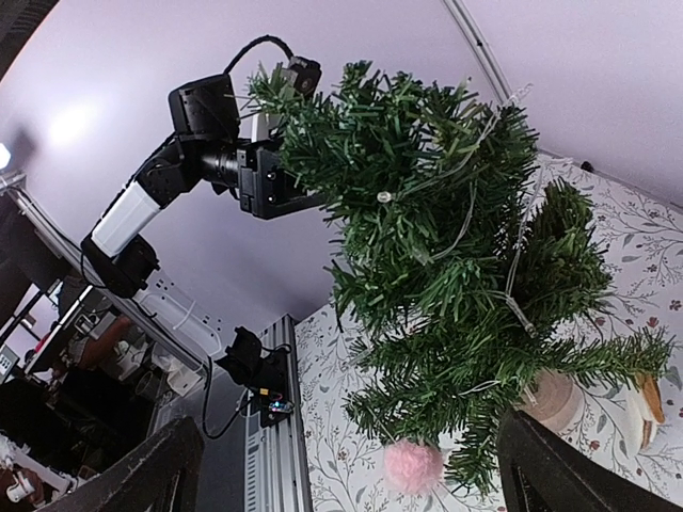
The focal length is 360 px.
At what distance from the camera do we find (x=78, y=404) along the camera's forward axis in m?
2.577

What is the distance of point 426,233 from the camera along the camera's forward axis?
16.6 cm

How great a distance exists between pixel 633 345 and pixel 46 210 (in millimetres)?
1050

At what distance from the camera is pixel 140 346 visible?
4.435 ft

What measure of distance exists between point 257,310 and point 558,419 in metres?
0.722

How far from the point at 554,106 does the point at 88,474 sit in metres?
1.961

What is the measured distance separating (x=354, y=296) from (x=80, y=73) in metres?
0.777

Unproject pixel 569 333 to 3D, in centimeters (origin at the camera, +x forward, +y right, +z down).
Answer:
(40.7, 29.6, 10.4)

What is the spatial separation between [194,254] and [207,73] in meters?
0.399

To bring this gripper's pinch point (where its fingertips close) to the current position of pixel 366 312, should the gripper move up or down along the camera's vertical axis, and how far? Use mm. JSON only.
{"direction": "up", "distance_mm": 22}

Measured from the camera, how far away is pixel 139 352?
4.379ft

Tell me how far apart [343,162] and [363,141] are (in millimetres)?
16

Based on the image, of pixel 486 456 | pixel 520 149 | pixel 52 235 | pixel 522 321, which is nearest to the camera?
pixel 522 321

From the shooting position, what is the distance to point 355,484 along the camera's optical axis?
437 mm

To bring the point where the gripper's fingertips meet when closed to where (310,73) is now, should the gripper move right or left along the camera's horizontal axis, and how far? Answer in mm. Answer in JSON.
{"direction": "left", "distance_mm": 32}

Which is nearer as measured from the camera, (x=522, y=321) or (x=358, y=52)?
(x=522, y=321)

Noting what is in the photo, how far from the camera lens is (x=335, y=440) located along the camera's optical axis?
0.522m

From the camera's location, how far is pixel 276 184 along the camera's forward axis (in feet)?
1.005

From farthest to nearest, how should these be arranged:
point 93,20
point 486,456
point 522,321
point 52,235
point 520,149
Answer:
point 52,235
point 93,20
point 486,456
point 520,149
point 522,321

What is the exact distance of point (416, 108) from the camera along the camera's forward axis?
0.546 feet

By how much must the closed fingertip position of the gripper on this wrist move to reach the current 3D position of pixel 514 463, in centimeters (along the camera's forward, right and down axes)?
(-0.8, 4.8, 0.8)

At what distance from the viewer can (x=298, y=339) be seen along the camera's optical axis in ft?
2.602

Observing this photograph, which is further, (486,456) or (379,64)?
(379,64)

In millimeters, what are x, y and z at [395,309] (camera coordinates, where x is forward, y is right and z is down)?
(180, 26, 28)

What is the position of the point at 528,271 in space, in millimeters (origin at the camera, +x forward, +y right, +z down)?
(182, 102, 10)

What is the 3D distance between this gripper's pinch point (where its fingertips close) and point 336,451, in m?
0.480

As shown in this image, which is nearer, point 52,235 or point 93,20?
point 93,20
